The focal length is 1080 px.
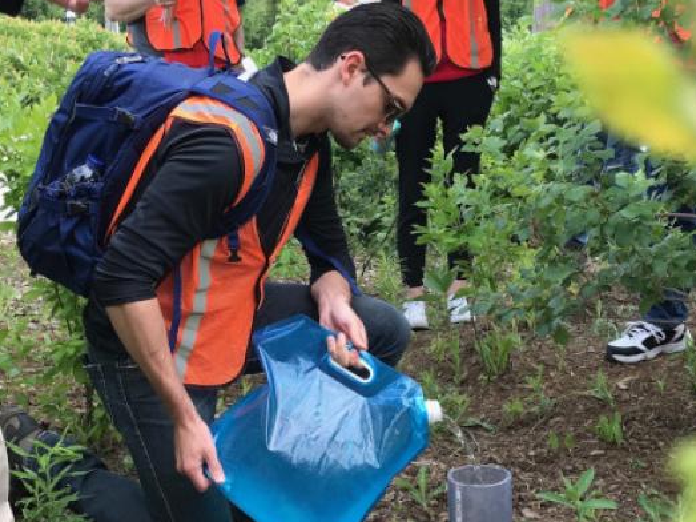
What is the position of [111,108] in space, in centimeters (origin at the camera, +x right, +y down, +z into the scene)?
(-51, -33, 233)

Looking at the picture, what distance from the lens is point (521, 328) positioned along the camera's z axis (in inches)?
164

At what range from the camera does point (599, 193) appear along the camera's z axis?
2.88 metres

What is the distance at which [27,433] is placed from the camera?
277 centimetres

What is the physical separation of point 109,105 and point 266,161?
0.36m

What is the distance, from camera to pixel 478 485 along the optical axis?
235 cm

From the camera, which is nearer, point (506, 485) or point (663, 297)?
point (506, 485)

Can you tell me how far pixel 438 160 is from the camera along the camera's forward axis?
153 inches

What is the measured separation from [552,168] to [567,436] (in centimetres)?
77

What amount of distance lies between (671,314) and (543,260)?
81 cm

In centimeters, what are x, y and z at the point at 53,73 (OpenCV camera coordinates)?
(-207, -132, 760)

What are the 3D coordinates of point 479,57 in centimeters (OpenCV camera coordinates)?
(51, -79, 431)

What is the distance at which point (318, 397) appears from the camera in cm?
245

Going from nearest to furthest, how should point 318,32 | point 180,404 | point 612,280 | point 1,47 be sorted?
point 180,404 → point 612,280 → point 318,32 → point 1,47

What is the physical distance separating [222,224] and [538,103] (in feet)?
7.49

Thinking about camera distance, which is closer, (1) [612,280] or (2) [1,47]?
(1) [612,280]

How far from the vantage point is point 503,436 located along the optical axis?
328 cm

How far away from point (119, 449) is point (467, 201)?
1310mm

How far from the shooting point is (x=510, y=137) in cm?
349

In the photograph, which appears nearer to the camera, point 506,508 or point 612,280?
point 506,508

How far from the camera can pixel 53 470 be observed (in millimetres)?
2795

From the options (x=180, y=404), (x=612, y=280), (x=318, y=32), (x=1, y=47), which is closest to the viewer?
(x=180, y=404)

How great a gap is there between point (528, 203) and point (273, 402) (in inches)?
42.3
